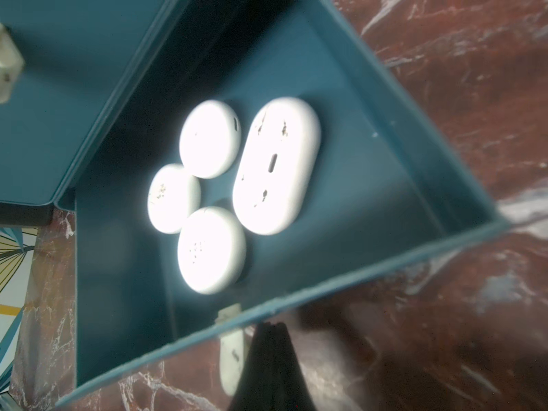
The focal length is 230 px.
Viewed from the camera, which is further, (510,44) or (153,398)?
(153,398)

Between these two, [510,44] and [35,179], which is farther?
[35,179]

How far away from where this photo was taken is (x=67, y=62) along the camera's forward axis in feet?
0.286

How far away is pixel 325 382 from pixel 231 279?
64 millimetres

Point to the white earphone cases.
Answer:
(276,165)

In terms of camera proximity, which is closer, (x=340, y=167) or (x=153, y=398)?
(x=340, y=167)

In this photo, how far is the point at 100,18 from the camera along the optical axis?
0.081 metres

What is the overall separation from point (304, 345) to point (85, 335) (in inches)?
4.67

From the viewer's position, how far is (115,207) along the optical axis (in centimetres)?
16.7

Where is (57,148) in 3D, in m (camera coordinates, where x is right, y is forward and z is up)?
(-0.111, 0.115, 0.027)

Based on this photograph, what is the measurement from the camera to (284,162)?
0.106m

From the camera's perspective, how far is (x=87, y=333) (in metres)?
0.126

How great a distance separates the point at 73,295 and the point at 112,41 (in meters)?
0.355

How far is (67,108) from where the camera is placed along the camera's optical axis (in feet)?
0.330

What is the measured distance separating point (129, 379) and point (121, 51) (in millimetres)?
235

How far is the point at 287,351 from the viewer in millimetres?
76

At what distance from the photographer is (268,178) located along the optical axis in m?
0.109

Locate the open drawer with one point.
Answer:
(408, 199)

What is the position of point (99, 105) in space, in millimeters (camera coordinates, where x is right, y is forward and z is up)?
(-82, 106, 44)
